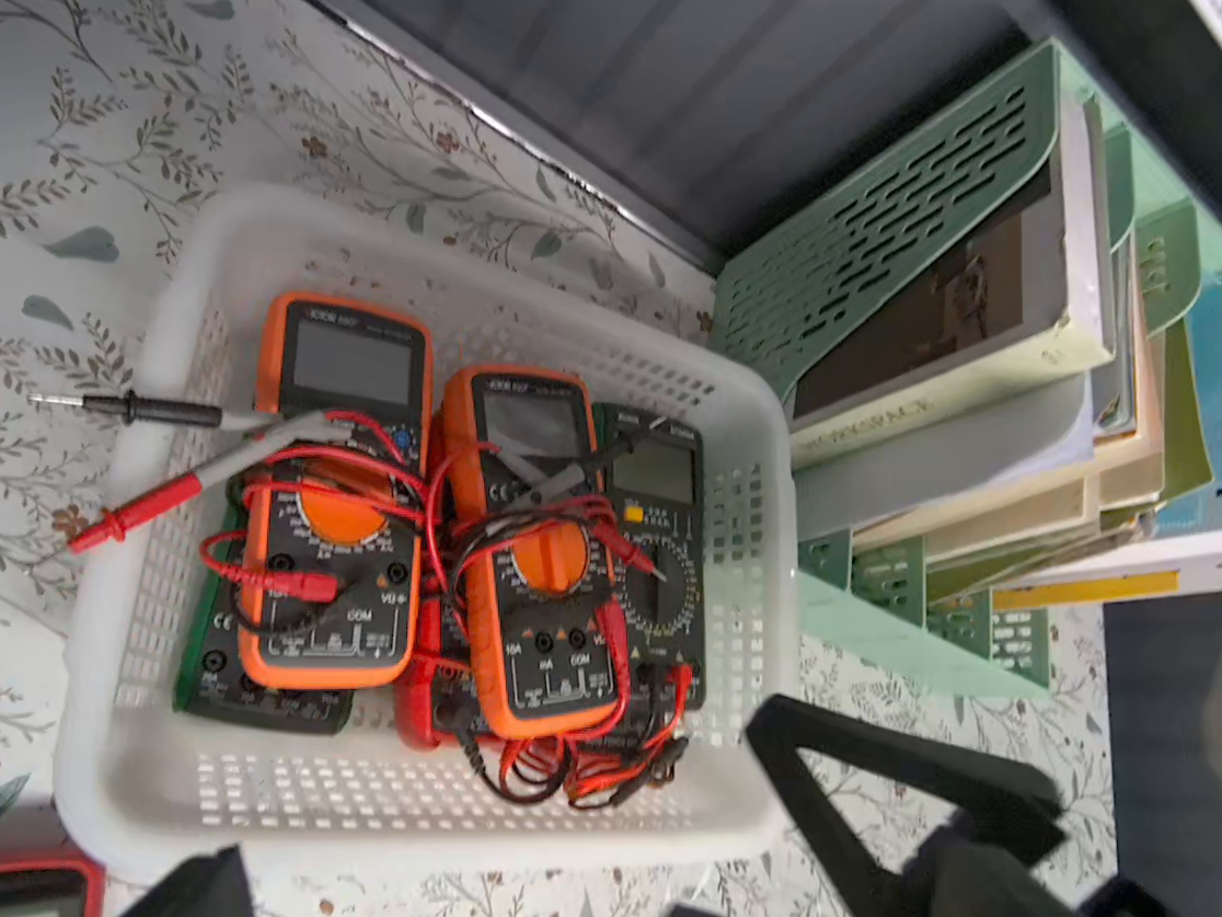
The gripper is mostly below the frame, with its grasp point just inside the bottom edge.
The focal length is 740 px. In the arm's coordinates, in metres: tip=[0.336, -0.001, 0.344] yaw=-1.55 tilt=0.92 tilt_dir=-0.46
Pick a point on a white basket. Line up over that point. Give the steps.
White basket: pixel (172, 784)
Where the gripper would land: (254, 780)
Offset right in the picture ≈ -0.032 m
Offset up in the picture ≈ 0.000 m
Picture right, in the arm's axes = (cos(yaw), sin(yaw)) = (cos(-1.55), sin(-1.55)) = (0.021, -1.000)
Picture up, in the arm's axes = (-sin(yaw), cos(yaw)) = (1.000, 0.021)
Move = offset right · picture right + offset up · picture up = -0.032 · (0.021, -1.000) + 0.000 · (1.000, 0.021) = (-0.001, 0.032) m
New position = tip + move = (0.336, -0.001) + (-0.001, 0.032) = (0.335, 0.031) m
Length of the move = √((-0.001)² + 0.032²) = 0.032 m
Lined up already (within 0.02 m)? 0.032 ≥ 0.02, so no
